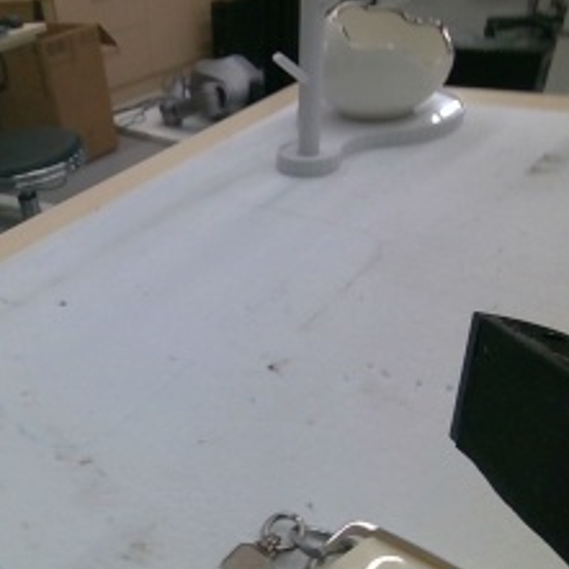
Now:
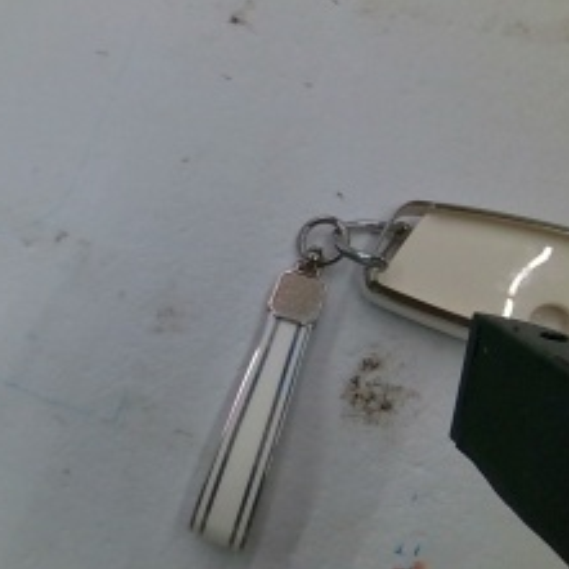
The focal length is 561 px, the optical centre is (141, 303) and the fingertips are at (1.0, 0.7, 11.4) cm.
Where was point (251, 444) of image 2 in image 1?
out of view
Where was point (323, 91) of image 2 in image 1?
[320, 430]
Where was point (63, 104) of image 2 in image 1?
[131, 379]
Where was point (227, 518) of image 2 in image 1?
out of view
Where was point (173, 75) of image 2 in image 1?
[215, 387]
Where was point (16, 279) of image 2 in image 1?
[37, 479]
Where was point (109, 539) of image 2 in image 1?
out of view
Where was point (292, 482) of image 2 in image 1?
out of view
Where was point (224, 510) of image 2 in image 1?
out of view
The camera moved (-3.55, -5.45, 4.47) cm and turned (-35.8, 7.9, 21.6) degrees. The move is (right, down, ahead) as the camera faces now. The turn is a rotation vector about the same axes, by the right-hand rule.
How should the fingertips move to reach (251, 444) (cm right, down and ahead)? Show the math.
Match in image 1: out of view, so can't triangulate
Depth: about 17.0 cm
Right of the camera = (x - centre x) * depth / focal length = (251 - 141) * 17.0 / 561 = 3.3 cm
Down from the camera = (y - centre y) * depth / focal length = (444 - 303) * 17.0 / 561 = 4.3 cm
From the fingertips = (right, down, depth) - fingertips = (3.3, 4.3, 17.0) - (1.0, 0.7, 11.4) = (2.3, 3.6, 5.6) cm
Is that point where the fingertips would close? no
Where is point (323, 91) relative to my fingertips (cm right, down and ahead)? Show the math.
Match in image 1: (320, 430)
Lens distortion: small
With the camera's turn undone = (320, 430) rotated by (35.8, -7.9, -21.6) degrees = (215, 7)
Parallax in x = 215 - 323 = -108 px
Pixels from centre = 215 - 141 = 74 px
Depth = (focal length * move right - pixels from centre * move ahead) / parallax = (561 * (-3.55) - 74 * 4.47) / (-108) = (-1991.55 - 330.78) / (-108) = -2322.33 / (-108) = 21.5 cm
Right of the camera = (x - centre x) * depth / focal length = (323 - 141) * 21.5 / 561 = 7.0 cm
Down from the camera = (y - centre y) * depth / focal length = (91 - 303) * 21.5 / 561 = -8.1 cm
From the fingertips = (right, down, depth) - fingertips = (7.0, -8.1, 21.5) - (1.0, 0.7, 11.4) = (6.0, -8.8, 10.1) cm
Is that point where the fingertips would close? no
